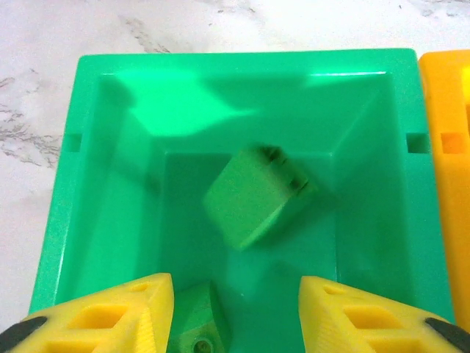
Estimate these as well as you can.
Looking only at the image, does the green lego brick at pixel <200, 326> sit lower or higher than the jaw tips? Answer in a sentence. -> In the image, the green lego brick at pixel <200, 326> appears lower than the jaw tips.
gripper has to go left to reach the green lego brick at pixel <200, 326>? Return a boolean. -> True
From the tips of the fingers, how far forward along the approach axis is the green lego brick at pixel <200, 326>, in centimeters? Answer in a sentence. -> The approach-axis offset between the TCP and the green lego brick at pixel <200, 326> is 1.1 centimeters.
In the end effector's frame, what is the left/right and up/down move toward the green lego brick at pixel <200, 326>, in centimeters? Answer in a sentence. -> The alignment correction needed for the green lego brick at pixel <200, 326> in gripper coordinates is 1.5 centimeters left and 3.1 centimeters down.
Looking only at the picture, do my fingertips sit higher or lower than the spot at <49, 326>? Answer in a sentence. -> In the picture, the fingertips appear higher than the spot at <49, 326>.
